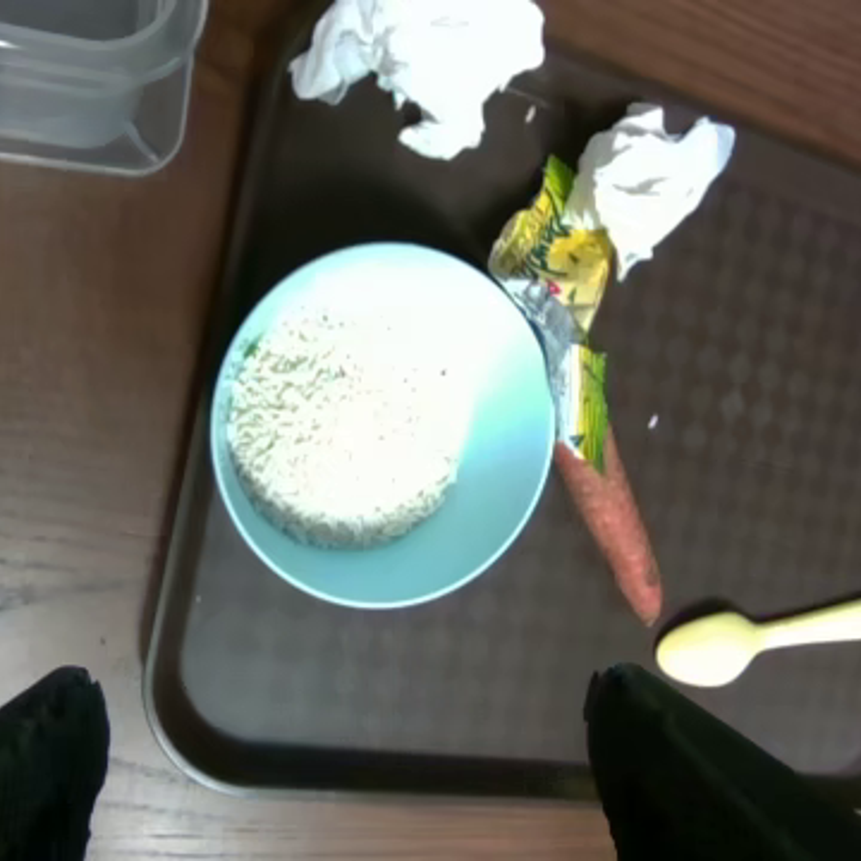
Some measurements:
Operator: For alignment with the yellow spoon at pixel 704,654, what lateral step should the arm take, in cm?
Robot: Right by 16.5 cm.
Operator: Is the bowl at pixel 391,575 located on the left relative to the gripper in this image?
Robot: No.
Operator: Test item: indicate whether the carrot at pixel 603,491 is located left or right of the gripper.
Robot: Right.
Operator: How far does the TCP still need to travel forward to reach the level of the yellow spoon at pixel 704,654, in cm?
Robot: 20.0 cm.
